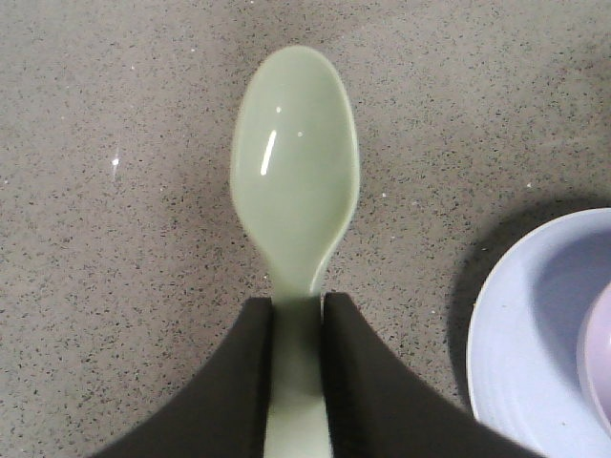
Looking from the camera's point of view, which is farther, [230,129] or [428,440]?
[230,129]

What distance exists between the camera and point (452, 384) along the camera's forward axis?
1.043 ft

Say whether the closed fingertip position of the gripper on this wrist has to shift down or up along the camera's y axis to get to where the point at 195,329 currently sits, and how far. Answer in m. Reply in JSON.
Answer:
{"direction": "down", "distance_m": 0.056}

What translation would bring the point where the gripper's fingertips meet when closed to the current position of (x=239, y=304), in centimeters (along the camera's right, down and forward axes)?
(-3.9, 4.0, 21.7)

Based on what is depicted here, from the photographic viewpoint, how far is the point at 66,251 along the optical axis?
352 mm

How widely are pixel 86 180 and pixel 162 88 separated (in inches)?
3.83

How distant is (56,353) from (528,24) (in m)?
0.452

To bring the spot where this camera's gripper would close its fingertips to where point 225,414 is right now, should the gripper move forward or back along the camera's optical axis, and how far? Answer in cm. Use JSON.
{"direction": "back", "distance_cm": 5.1}

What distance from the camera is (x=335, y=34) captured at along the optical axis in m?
0.405

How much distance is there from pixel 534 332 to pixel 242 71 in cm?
29.5

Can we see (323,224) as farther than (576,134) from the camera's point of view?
No

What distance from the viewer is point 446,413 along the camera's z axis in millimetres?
69

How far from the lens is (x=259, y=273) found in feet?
1.128

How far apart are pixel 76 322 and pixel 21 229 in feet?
0.280

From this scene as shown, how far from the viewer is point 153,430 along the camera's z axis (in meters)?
0.065

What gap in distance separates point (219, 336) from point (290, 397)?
8.91 inches

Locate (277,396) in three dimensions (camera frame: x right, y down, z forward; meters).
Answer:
(-0.004, 0.046, 0.115)

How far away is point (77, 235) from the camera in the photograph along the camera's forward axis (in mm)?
355

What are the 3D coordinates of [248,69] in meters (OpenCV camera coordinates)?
(-0.038, -0.116, 0.397)

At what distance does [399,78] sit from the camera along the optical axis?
0.390 m

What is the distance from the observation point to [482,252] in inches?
13.55

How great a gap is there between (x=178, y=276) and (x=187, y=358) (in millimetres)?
58

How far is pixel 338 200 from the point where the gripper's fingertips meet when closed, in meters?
0.036

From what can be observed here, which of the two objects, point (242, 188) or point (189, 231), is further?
point (189, 231)

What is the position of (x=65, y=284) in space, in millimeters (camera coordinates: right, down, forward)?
(-165, 56, 344)

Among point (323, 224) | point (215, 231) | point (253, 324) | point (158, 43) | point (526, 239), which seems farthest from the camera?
point (158, 43)

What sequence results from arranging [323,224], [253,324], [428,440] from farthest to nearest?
1. [323,224]
2. [253,324]
3. [428,440]
